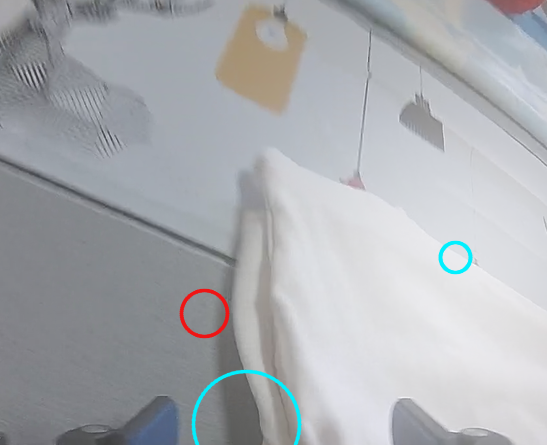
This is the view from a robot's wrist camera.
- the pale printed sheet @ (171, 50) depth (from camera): 33.2 centimeters
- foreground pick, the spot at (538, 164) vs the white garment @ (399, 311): the white garment @ (399, 311)
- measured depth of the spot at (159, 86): 31.3 centimeters
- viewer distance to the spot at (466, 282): 34.6 centimeters
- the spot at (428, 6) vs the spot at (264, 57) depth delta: 20.3 centimeters
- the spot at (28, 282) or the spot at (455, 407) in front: the spot at (28, 282)
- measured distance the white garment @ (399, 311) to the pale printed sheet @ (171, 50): 24.1 centimeters
